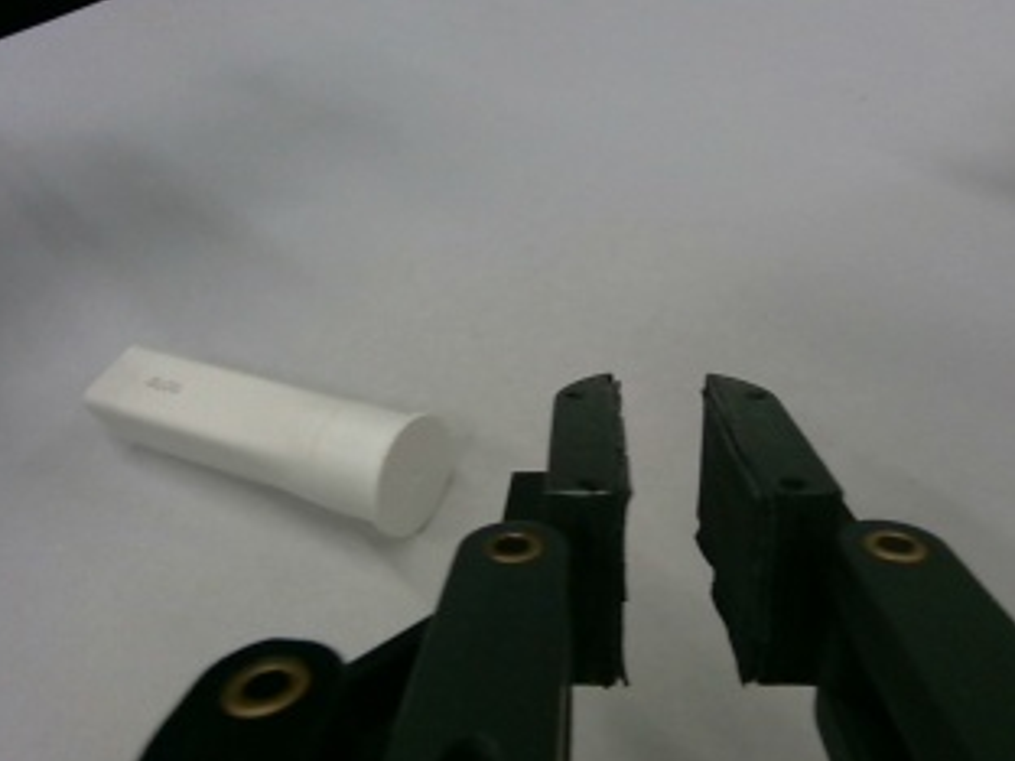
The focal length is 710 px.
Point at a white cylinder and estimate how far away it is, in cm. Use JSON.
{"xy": [336, 450], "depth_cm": 14.3}
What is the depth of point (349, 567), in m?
0.152
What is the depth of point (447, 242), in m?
0.218
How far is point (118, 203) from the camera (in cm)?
25.6
